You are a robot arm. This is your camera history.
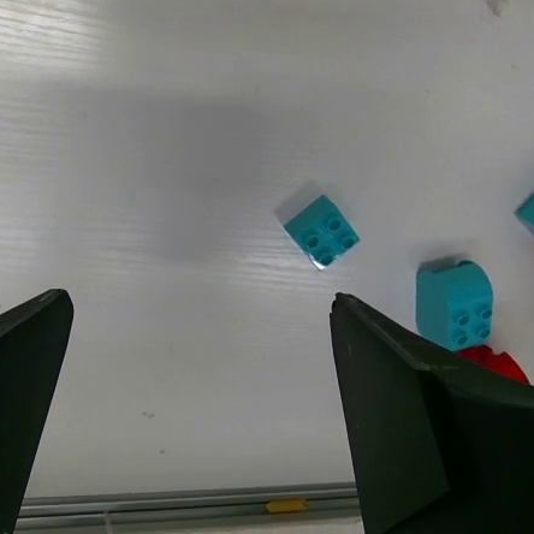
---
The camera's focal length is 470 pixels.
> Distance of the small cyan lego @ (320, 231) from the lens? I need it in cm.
roughly 27.6 centimetres
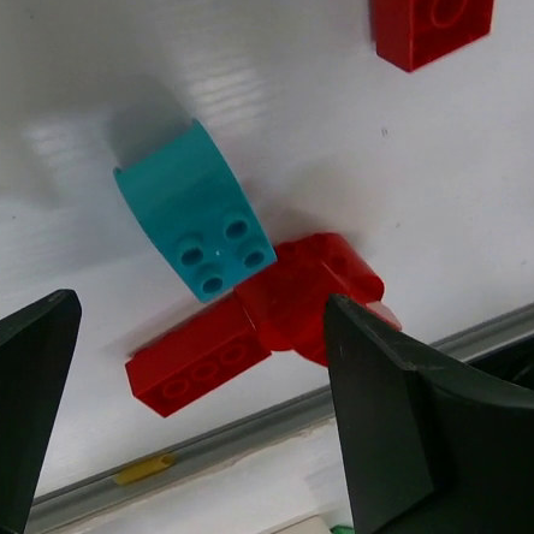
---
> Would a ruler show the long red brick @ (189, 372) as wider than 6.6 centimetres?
no
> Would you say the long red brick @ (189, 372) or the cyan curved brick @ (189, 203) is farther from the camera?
the long red brick
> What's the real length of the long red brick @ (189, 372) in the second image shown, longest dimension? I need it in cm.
roughly 6.2 centimetres
